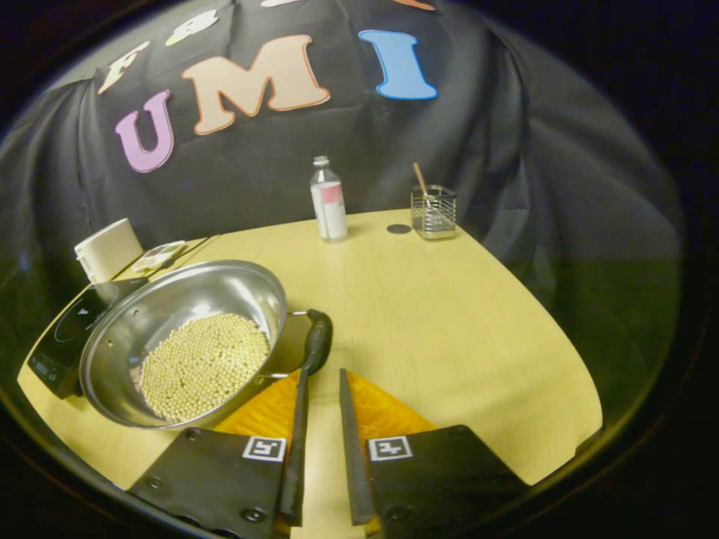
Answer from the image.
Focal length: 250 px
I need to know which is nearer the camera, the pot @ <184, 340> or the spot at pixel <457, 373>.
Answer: spot at pixel <457, 373>
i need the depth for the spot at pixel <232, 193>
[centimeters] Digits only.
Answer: 56.7
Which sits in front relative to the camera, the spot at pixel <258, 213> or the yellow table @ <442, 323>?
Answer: yellow table @ <442, 323>
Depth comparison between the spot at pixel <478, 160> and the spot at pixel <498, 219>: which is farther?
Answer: spot at pixel <498, 219>
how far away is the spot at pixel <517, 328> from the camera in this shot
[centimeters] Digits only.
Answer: 23.4
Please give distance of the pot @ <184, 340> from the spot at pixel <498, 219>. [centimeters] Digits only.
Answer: 86.3
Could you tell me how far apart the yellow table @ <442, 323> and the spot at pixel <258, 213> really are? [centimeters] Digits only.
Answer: 57.1
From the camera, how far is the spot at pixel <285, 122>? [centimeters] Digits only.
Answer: 47.3
